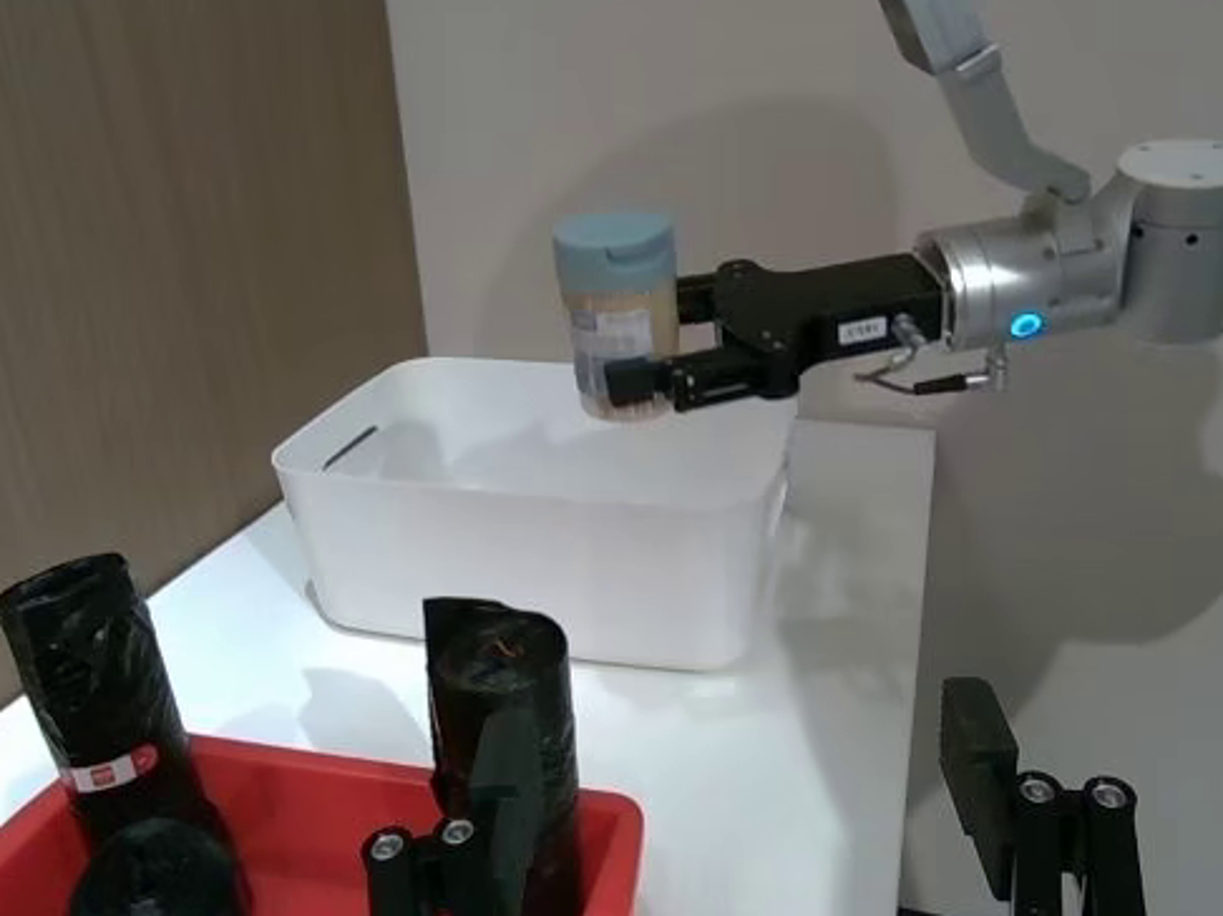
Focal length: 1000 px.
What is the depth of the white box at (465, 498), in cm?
56.9
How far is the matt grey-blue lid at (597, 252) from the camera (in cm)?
39.8
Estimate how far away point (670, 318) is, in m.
0.412
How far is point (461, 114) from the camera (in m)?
0.878
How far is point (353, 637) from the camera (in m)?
0.609
